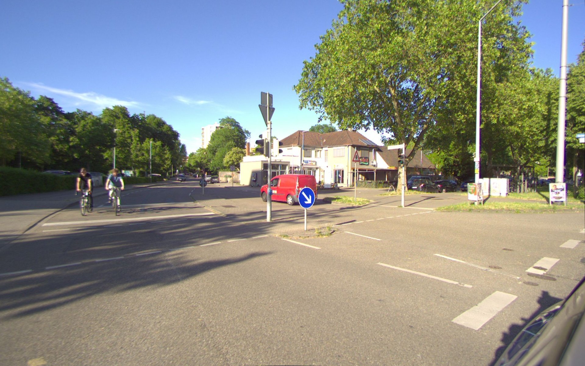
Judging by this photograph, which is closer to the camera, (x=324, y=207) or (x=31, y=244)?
(x=31, y=244)

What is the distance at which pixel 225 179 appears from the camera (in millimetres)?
70238

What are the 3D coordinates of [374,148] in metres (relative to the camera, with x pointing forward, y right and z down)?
(50.97, 14.37, -5.04)

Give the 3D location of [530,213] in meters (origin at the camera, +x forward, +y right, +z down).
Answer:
(13.28, 10.60, 1.44)

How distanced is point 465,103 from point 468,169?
44114 millimetres

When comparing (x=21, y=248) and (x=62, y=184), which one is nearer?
(x=21, y=248)

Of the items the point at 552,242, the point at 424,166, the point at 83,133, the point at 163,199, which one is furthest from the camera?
the point at 424,166

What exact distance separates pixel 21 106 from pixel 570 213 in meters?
58.8

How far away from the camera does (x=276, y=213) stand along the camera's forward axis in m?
12.8

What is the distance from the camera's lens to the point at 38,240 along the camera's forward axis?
7.16 meters

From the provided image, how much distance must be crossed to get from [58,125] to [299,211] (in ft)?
204

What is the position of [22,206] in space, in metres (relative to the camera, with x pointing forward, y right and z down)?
(12.79, -11.26, 1.11)

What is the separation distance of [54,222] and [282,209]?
8559mm

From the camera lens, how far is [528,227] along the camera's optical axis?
9.51 metres

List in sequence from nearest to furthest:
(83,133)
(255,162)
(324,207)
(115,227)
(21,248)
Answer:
(21,248), (115,227), (324,207), (83,133), (255,162)

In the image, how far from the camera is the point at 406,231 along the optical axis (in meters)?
8.69

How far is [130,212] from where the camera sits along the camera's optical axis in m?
12.5

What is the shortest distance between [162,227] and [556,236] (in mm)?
10983

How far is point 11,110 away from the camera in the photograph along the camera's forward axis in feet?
130

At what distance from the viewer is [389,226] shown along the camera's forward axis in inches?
378

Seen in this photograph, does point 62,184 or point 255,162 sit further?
point 255,162

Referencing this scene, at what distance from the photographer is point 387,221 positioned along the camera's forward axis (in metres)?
10.8

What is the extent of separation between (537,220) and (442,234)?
18.3 feet
